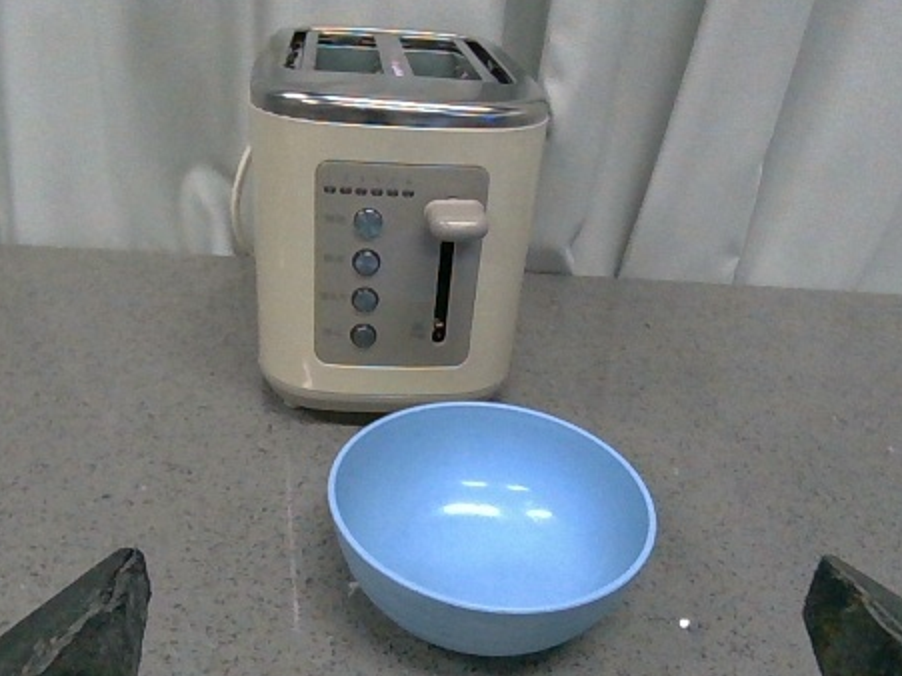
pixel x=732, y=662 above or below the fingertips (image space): below
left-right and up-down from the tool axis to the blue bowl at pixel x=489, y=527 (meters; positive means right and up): (0.035, -0.171)
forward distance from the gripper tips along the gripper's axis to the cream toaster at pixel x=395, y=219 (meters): 0.326
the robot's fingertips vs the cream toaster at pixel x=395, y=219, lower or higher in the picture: lower
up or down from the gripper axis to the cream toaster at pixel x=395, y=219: down
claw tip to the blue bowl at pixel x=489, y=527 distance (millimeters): 297
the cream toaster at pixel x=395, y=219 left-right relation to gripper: left
